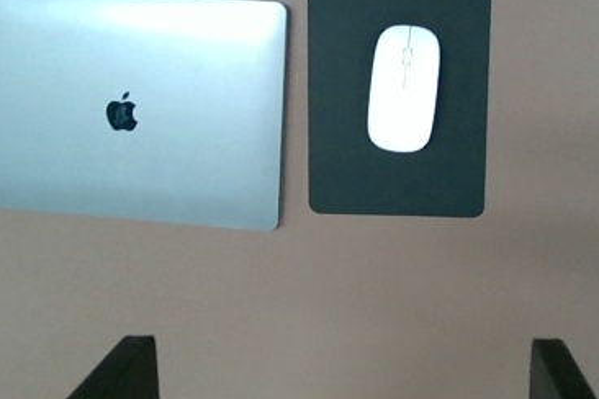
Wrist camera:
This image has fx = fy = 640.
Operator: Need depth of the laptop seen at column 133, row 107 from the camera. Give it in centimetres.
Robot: Around 58.2 cm.
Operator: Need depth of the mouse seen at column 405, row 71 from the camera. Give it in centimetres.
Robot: Around 55.7 cm.
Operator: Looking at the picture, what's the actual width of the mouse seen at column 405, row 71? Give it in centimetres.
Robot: Around 5.8 cm.
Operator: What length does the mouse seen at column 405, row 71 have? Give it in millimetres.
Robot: Around 111 mm.
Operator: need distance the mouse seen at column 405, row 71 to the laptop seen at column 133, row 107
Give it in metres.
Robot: Around 0.252 m.
